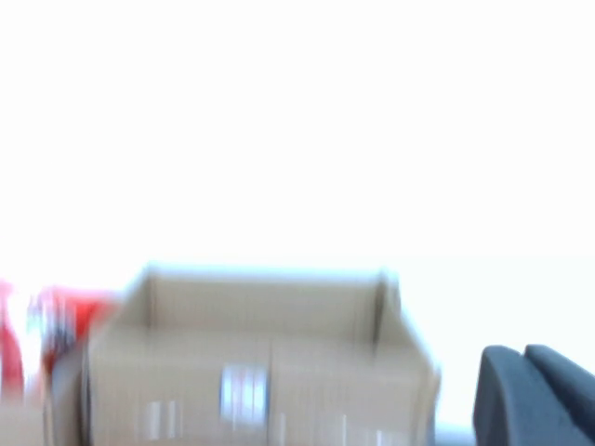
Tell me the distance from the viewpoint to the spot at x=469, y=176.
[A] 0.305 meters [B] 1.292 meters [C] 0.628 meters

[C] 0.628 meters

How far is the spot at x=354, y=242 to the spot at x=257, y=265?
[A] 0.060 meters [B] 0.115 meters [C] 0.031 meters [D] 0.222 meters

[B] 0.115 meters

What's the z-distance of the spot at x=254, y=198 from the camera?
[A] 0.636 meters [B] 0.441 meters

[A] 0.636 meters

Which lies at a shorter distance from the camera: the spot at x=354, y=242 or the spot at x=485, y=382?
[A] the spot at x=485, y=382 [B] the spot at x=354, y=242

[A] the spot at x=485, y=382

